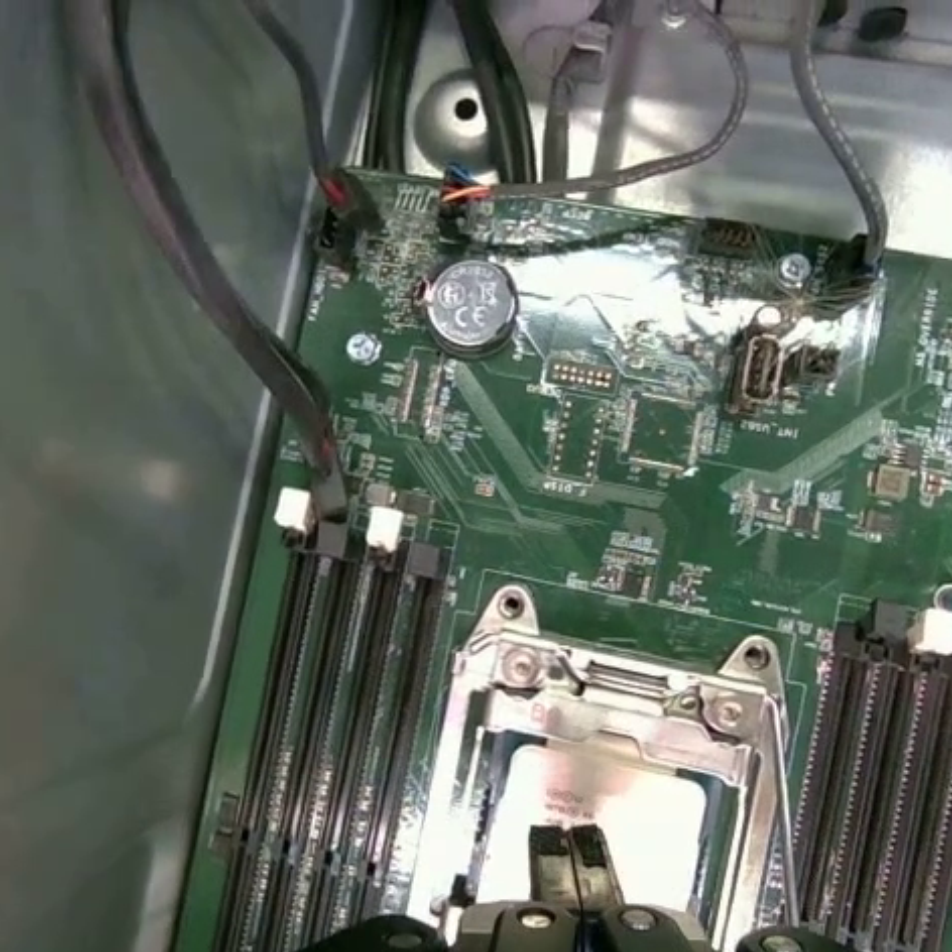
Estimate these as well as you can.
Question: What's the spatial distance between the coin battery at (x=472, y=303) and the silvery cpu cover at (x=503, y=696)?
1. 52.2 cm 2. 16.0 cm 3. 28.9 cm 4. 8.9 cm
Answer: 4

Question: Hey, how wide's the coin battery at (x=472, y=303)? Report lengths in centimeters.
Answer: 2.1 cm.

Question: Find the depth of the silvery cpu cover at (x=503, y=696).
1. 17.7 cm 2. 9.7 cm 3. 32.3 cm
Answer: 1

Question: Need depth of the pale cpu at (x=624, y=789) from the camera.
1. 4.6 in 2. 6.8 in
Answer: 2

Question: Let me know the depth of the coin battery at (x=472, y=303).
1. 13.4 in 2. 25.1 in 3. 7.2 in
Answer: 3

